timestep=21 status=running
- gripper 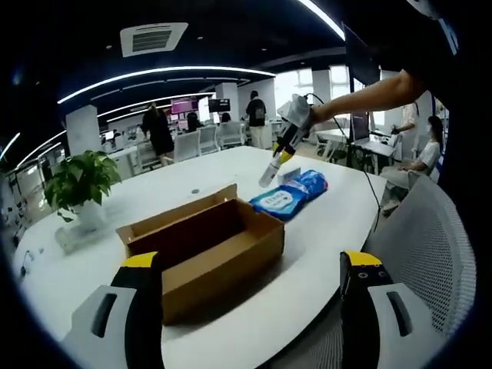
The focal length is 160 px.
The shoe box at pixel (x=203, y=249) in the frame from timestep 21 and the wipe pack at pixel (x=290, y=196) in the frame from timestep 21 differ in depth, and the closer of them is the shoe box.
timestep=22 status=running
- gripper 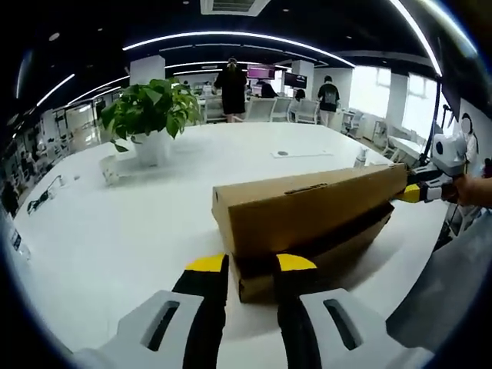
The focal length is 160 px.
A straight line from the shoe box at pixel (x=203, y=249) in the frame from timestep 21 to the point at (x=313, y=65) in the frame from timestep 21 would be 19.2 feet long.
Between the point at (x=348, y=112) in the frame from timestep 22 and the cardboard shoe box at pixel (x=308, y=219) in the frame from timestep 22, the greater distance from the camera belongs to the point at (x=348, y=112) in the frame from timestep 22.
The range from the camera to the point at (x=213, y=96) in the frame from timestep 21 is 20.6 feet.
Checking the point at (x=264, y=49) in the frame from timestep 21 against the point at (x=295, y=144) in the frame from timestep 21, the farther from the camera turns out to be the point at (x=264, y=49) in the frame from timestep 21.
